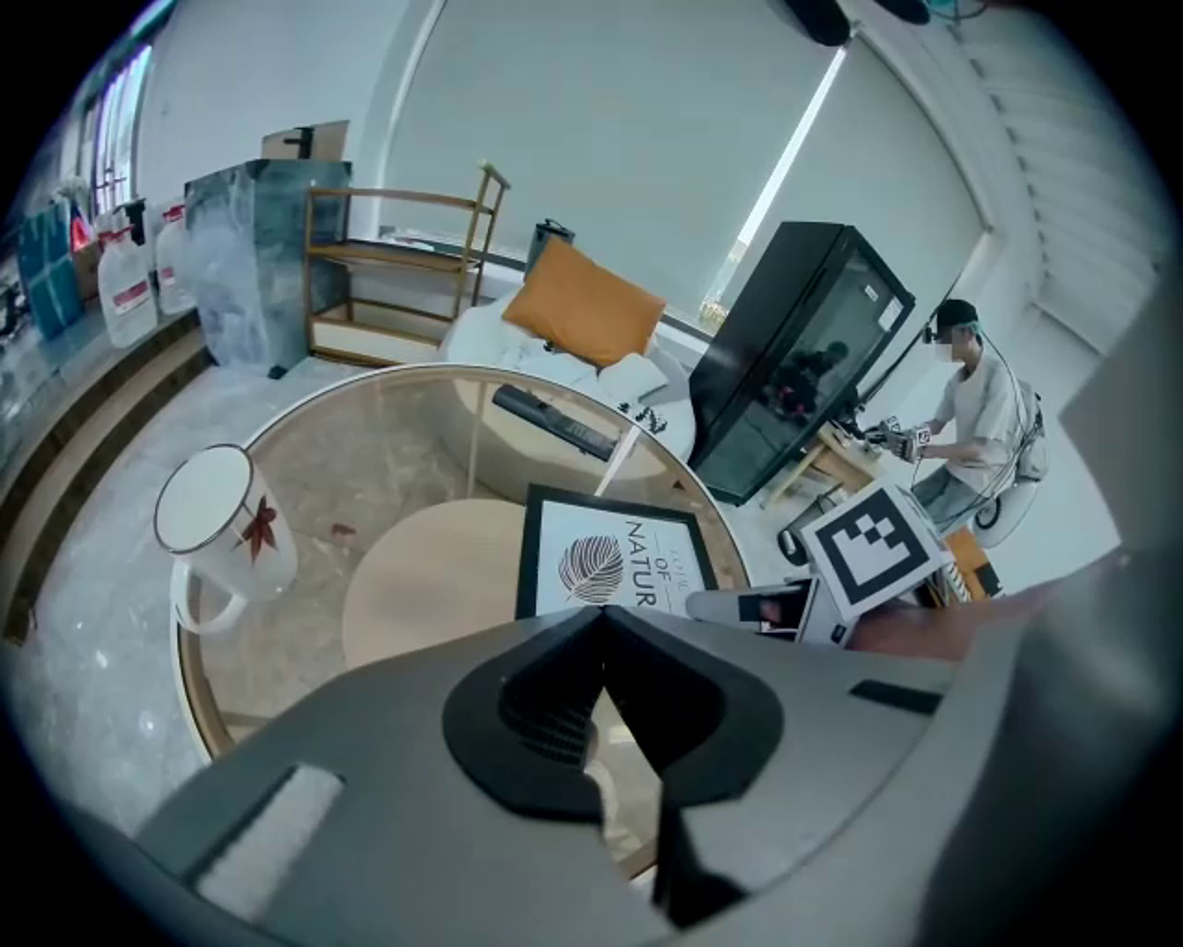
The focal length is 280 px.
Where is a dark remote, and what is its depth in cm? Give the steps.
Position in the image: (520, 402)
Endpoints: (496, 390), (610, 451)
Size in pixels = √((610 - 496)² + (451 - 390)²) = 129 px
True size ≈ 17.3 cm
Depth = focal length · true size / size in pixels = 280 · 17.3 / 129 = 37.6 cm
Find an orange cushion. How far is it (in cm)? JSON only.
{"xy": [581, 307], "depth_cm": 94.6}
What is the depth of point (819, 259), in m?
0.543
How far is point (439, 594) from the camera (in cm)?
40.1
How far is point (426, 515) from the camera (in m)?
0.473
